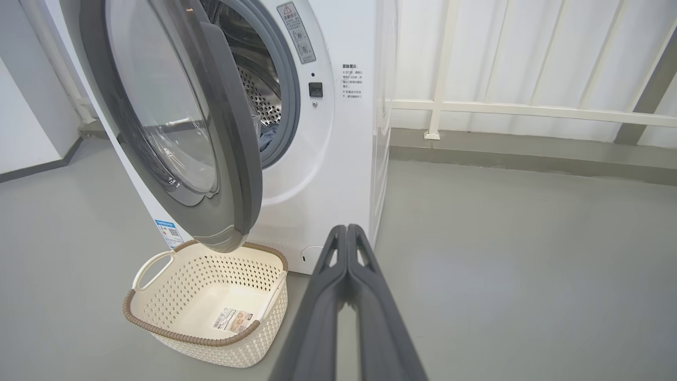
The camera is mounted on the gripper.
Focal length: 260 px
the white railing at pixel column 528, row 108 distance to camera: 97 cm.
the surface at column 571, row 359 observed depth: 43 cm.
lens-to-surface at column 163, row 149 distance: 47 cm.
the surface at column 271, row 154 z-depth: 47 cm.
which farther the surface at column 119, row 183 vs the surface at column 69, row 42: The surface at column 119, row 183.
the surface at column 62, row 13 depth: 38 cm.
